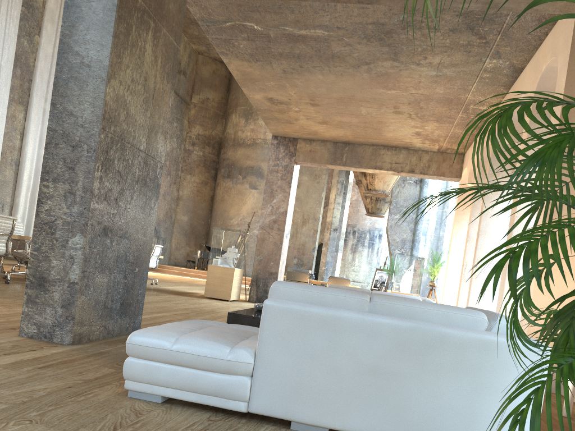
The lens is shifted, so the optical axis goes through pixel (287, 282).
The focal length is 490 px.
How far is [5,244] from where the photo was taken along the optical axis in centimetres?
749

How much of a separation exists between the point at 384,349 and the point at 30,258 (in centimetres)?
283

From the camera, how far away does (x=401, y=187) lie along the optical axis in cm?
1710

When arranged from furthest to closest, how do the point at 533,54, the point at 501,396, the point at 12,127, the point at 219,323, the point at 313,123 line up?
the point at 12,127
the point at 313,123
the point at 533,54
the point at 219,323
the point at 501,396

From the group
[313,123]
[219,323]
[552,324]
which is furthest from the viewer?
[313,123]

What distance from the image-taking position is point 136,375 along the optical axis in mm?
2555

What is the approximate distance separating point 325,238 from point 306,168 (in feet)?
9.55

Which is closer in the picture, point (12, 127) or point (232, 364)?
point (232, 364)

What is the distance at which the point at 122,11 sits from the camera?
12.1 feet

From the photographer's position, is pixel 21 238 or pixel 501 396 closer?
pixel 501 396

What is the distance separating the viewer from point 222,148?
26.7 m

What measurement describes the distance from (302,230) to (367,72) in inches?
435

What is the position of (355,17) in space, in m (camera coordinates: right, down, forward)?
(0.79, -3.10, 5.78)

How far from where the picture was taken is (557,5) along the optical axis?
4051 millimetres

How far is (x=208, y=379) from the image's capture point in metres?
2.49

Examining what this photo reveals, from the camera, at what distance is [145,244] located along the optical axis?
182 inches

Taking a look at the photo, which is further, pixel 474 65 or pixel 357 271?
pixel 357 271

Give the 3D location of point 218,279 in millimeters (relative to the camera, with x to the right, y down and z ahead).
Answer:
(-1480, -52, 10529)

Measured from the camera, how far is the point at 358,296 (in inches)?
98.7

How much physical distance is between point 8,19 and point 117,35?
41.0 feet

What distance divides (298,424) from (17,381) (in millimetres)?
1480

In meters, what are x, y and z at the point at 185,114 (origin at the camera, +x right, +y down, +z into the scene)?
(-5.28, -8.67, 25.54)

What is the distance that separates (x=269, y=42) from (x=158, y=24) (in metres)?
2.82
